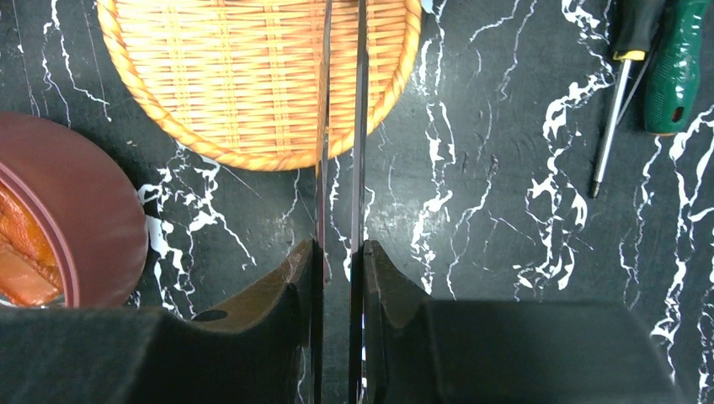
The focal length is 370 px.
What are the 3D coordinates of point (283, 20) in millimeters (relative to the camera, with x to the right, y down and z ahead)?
(-45, -112, 219)

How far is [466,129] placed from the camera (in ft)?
0.839

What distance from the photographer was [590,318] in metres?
0.033

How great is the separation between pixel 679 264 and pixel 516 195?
165 millimetres

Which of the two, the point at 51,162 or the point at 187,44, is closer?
the point at 51,162

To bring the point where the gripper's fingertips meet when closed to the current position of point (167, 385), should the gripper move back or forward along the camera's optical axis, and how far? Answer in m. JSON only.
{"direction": "back", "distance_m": 0.109}

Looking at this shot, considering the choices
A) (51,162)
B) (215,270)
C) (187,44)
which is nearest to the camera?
(51,162)

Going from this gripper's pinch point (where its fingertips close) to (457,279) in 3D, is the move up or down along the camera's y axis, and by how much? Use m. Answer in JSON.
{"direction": "down", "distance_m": 0.040}

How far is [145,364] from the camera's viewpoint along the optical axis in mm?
36

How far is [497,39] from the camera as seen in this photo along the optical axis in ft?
0.801

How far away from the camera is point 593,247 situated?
0.950ft

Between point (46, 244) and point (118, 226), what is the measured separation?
0.032m

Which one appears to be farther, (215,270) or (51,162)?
(215,270)

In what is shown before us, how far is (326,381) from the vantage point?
290 mm

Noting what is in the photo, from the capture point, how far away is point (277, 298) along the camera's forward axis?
86 millimetres

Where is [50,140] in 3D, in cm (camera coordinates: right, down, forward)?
(-15.3, -3.3, 18.0)

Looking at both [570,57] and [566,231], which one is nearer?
[570,57]

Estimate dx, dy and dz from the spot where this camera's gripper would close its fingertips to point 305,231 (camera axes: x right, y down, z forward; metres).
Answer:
(-0.029, 0.001, 0.111)

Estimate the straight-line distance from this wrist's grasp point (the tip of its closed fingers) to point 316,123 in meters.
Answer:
0.105

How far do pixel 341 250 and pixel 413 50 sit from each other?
14.2cm

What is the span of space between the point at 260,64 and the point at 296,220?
0.343 feet

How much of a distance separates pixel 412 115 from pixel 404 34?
5.3 centimetres

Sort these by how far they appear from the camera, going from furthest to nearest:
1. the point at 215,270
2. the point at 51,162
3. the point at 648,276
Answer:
the point at 648,276 → the point at 215,270 → the point at 51,162

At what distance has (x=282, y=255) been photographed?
0.262 m

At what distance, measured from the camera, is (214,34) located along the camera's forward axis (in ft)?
0.704

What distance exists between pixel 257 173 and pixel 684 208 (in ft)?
1.101

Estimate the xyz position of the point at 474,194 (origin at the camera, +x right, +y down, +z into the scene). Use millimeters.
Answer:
(86, -9, 268)
